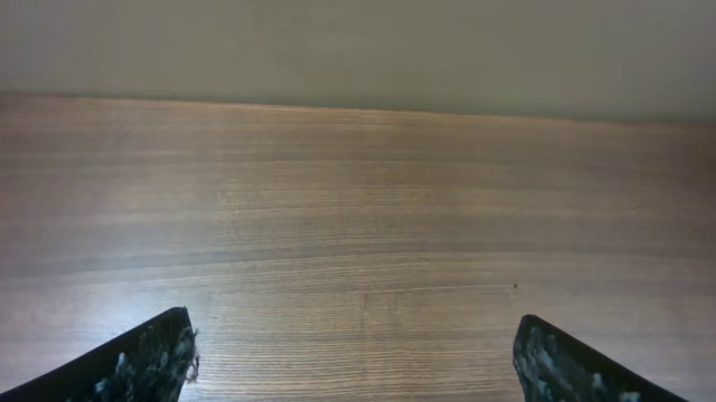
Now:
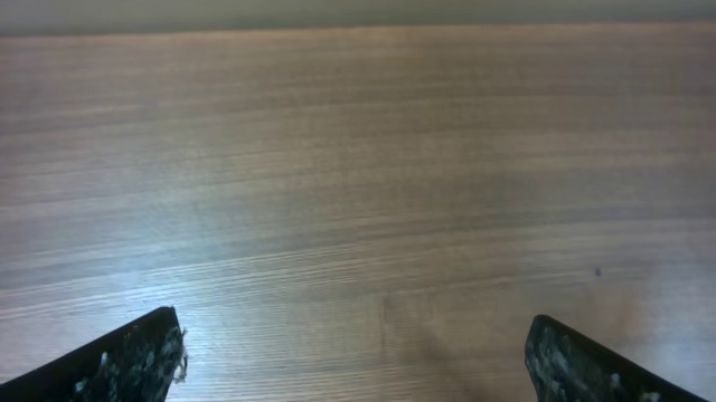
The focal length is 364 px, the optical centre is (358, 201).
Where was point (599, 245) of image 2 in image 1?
[518, 267]
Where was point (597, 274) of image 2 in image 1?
[515, 287]
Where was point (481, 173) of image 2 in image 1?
[438, 214]
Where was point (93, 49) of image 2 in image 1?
[165, 110]
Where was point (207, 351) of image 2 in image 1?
[236, 323]
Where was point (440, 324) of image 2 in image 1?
[403, 314]
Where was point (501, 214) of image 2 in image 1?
[450, 243]
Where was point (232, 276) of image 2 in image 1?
[257, 272]
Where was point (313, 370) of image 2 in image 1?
[312, 340]
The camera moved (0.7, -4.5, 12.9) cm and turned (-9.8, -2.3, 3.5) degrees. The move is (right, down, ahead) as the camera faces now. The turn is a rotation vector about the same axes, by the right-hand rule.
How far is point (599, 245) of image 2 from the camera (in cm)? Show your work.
Match in image 1: (518, 267)
Lens distortion: small
Corrected for the turn = (518, 267) rotated by (9.8, 2.3, -3.5) degrees = (535, 194)
Shift in x = 535 - 599 = -64 px
Pixels from centre = 535 - 358 = 177 px
Depth = (focal length * move right - pixels from centre * move ahead) / shift = (364 * 0.7 - 177 * 12.9) / (-64) = (254.8 - 2283.3) / (-64) = -2028.5 / (-64) = 31.7 cm
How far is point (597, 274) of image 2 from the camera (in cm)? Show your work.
Match in image 1: (515, 287)
Lens distortion: small
Corrected for the turn = (515, 287) rotated by (9.8, 2.3, -3.5) degrees = (532, 214)
Shift in x = 532 - 597 = -65 px
Pixels from centre = 532 - 358 = 174 px
Depth = (focal length * move right - pixels from centre * move ahead) / shift = (364 * 0.7 - 174 * 12.9) / (-65) = (254.8 - 2244.6) / (-65) = -1989.8 / (-65) = 30.6 cm
